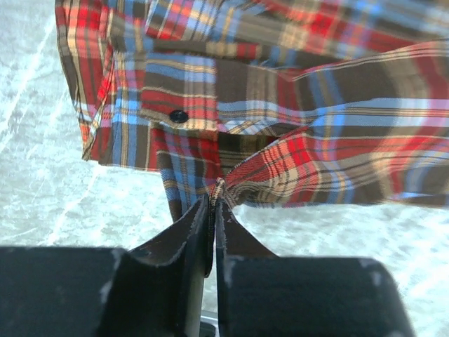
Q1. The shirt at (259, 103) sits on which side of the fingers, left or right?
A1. Right!

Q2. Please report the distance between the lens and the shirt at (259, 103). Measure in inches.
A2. About 7.7 inches from the camera.

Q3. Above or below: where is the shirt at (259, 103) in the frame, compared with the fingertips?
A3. In the frame, the shirt at (259, 103) is above the fingertips.

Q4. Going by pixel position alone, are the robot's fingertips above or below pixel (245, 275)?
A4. The robot's fingertips appear above pixel (245, 275) in the picture.

